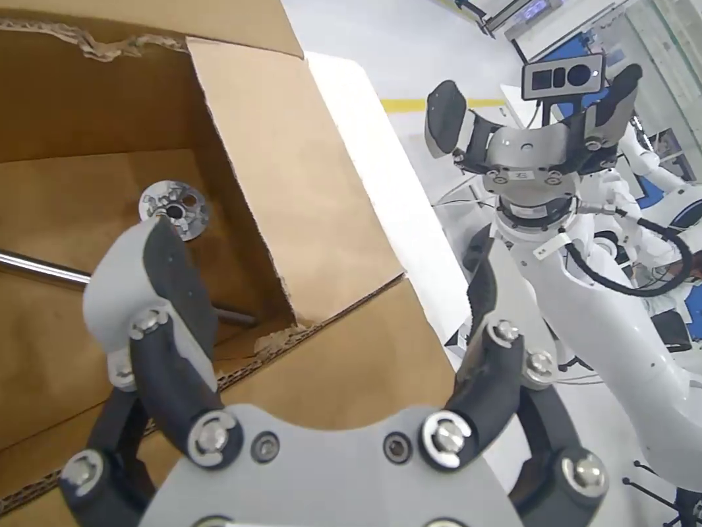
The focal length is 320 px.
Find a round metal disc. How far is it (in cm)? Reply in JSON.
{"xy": [176, 208], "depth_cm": 28.0}
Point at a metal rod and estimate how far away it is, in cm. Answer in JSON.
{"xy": [36, 266], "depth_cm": 23.6}
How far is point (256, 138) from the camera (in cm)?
23.8
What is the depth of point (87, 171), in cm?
29.0
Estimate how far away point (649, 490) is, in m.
2.174
